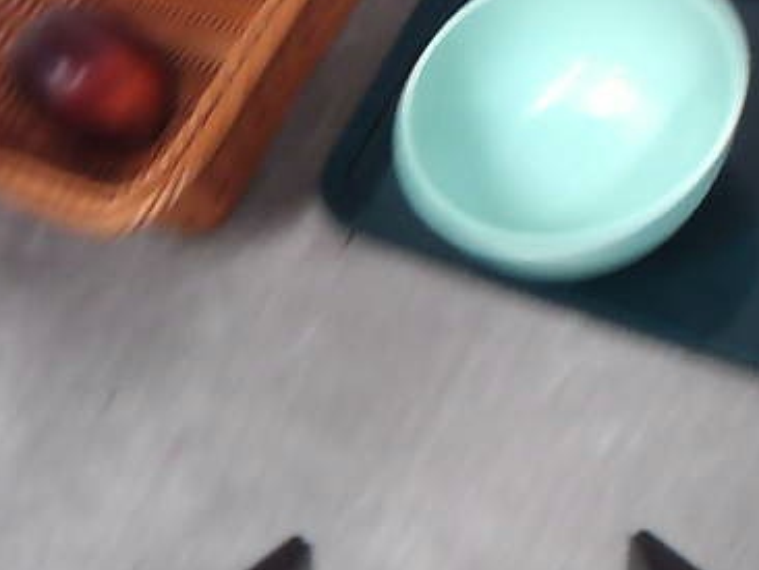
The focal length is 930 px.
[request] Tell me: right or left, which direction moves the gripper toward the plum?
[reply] Left.
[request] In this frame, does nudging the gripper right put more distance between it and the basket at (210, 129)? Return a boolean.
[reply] True
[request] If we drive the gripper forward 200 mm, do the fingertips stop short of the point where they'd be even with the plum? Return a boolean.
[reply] True
